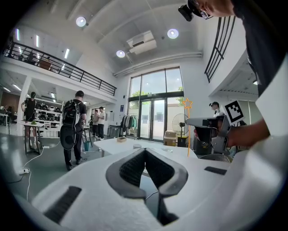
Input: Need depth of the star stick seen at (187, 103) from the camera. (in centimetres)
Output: 298.2 centimetres
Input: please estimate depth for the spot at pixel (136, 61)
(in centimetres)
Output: 457.1 centimetres
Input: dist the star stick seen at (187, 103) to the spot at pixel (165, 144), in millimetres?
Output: 2179 millimetres
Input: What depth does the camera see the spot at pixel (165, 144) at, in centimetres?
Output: 271.7 centimetres
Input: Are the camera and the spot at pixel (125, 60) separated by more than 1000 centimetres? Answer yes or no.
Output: no
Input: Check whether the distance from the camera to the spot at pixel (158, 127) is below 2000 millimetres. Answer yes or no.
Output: no
